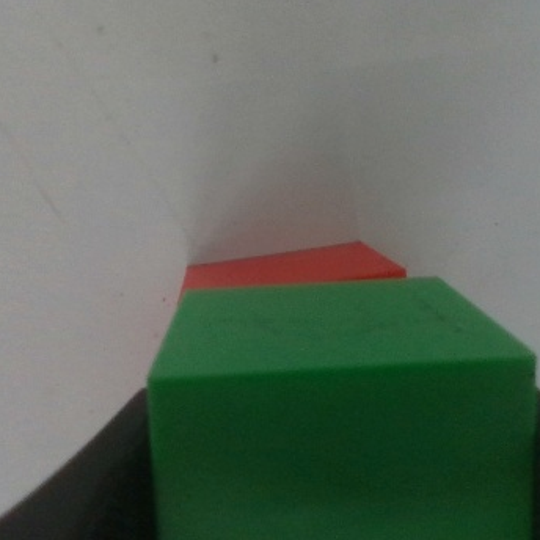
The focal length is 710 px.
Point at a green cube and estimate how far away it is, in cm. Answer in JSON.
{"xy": [339, 393], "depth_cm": 11.0}
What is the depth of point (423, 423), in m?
0.112
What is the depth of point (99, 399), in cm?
19.7
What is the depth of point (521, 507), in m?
0.100
